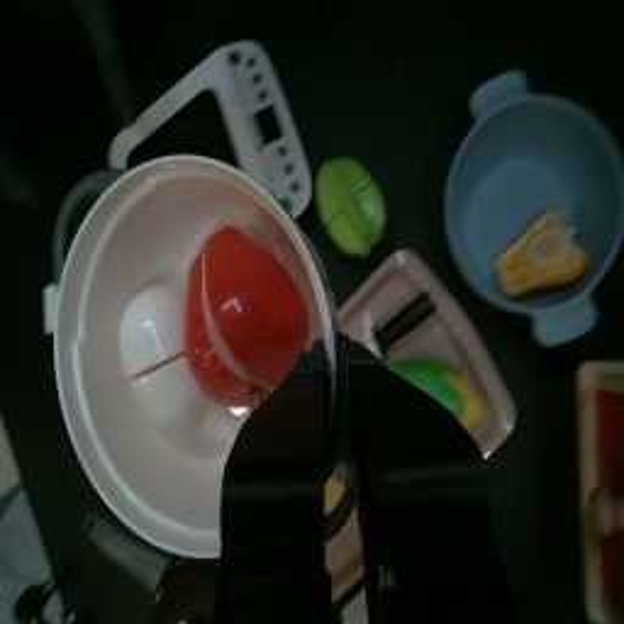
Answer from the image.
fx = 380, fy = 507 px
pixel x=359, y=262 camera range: 14 in
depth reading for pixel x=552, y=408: 12 in
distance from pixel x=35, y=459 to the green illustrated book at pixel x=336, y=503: No green illustrated book visible
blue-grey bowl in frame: Yes
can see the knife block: No
